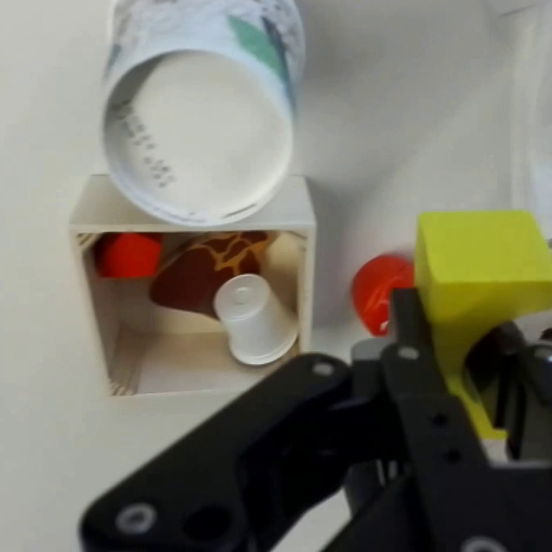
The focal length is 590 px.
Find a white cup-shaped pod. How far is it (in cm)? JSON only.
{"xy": [258, 322], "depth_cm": 37.7}
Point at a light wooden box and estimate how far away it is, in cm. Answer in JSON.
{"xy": [164, 344], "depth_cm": 42.1}
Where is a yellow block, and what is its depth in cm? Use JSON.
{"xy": [488, 277], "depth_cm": 13.4}
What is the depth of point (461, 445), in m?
0.091
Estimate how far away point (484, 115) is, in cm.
37.4
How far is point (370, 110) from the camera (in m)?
0.361
